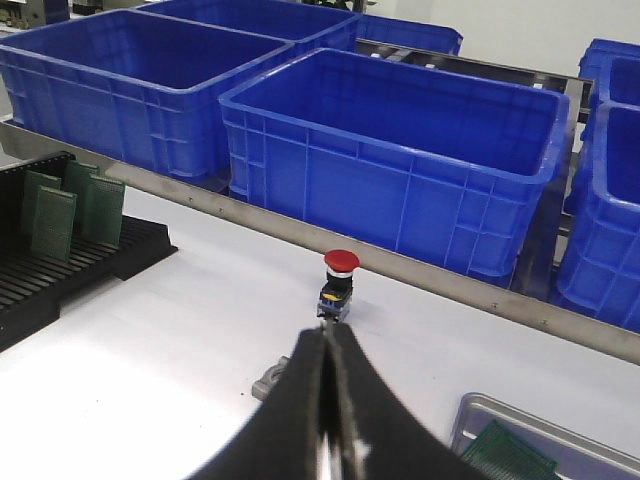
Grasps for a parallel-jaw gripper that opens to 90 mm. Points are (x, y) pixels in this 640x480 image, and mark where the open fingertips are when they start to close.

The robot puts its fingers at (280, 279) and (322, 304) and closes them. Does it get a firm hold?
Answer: No

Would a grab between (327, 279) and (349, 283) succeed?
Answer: No

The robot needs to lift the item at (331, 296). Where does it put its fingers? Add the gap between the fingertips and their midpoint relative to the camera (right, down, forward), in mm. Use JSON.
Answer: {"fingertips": [[312, 277], [364, 286]], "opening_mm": 58, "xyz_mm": [24, 59, 544]}

